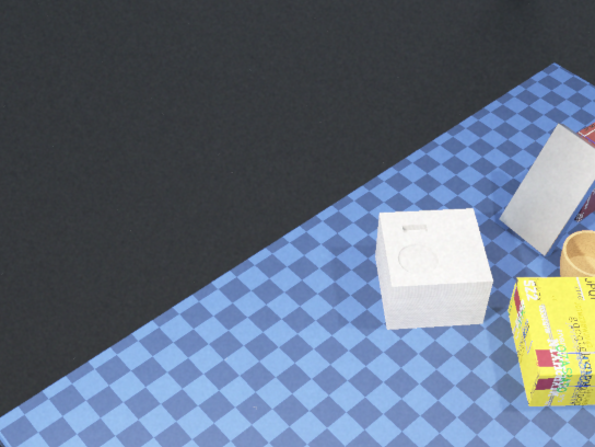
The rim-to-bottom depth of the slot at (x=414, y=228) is 0.9 cm.
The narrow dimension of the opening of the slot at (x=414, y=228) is 1.1 cm.
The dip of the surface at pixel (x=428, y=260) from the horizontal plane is 0 degrees.
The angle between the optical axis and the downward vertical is 43 degrees.
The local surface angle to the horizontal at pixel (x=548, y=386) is 90 degrees.
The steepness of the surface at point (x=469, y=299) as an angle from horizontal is 90 degrees.
